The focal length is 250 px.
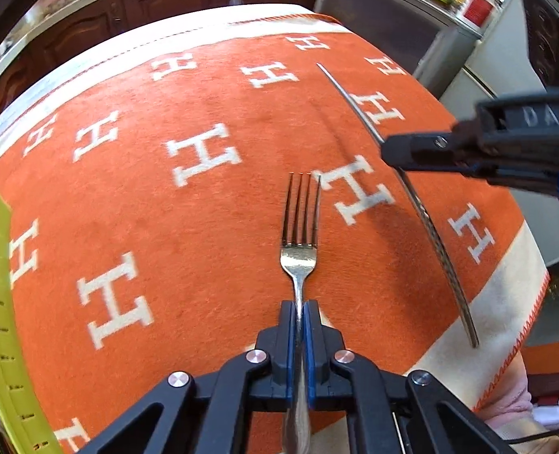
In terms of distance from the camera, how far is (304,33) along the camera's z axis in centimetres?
28.0

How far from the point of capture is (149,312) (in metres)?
0.119

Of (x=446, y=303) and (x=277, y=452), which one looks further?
(x=446, y=303)

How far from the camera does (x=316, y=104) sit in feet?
0.664

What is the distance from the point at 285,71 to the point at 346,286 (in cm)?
21.7

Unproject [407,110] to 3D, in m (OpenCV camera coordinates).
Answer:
(0.135, -0.129, 0.223)

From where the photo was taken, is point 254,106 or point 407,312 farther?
point 254,106

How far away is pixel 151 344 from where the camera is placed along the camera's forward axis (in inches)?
4.39

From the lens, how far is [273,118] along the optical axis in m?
0.187

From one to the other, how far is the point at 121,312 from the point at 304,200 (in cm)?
13.2

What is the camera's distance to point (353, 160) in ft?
0.584

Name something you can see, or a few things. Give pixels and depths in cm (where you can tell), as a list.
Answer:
- silver fork [299, 230]: 14.8 cm
- orange cloth [173, 234]: 13.9 cm
- long metal chopstick [428, 218]

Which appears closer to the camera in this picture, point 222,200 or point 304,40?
point 222,200

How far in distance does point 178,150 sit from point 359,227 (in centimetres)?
13.7

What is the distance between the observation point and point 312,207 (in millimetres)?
156

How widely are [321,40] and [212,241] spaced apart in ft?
1.043

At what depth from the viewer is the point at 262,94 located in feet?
0.656

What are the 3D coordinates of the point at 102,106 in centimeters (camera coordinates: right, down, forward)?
(-18.0, -12.6, 18.3)
